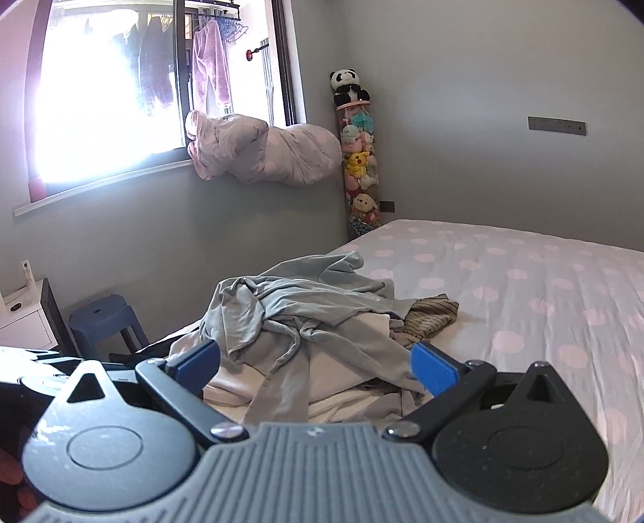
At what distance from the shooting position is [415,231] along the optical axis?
1.173 m

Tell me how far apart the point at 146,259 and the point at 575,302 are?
1592mm

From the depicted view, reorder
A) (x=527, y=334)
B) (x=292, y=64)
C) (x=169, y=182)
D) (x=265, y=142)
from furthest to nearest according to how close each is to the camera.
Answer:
(x=292, y=64) → (x=265, y=142) → (x=169, y=182) → (x=527, y=334)

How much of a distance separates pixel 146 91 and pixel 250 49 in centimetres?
131.0

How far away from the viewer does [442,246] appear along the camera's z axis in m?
0.968

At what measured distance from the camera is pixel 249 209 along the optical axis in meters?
1.632

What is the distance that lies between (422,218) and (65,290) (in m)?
2.238

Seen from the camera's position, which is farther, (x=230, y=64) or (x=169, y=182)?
(x=230, y=64)

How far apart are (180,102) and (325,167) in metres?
0.980

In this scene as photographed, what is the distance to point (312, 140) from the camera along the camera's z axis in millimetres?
1762

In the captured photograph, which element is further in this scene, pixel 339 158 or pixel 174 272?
pixel 339 158

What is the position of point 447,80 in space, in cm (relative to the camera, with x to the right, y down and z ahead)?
(87.3, -127.9, 159.7)

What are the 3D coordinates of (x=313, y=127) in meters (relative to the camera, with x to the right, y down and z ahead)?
(-0.031, -0.938, 1.819)

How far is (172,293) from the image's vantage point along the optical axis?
1371mm

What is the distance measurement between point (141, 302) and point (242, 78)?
6.430ft

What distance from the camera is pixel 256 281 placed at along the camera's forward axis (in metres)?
0.558

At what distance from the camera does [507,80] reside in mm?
1352

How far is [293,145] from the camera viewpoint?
1674 millimetres

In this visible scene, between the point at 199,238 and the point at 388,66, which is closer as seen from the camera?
the point at 199,238

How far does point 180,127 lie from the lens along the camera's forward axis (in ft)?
4.353

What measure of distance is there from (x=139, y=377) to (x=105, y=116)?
159.0 cm

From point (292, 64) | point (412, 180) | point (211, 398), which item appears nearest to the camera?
point (211, 398)

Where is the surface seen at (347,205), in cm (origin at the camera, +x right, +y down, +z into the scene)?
(22.7, -50.4, 228.5)
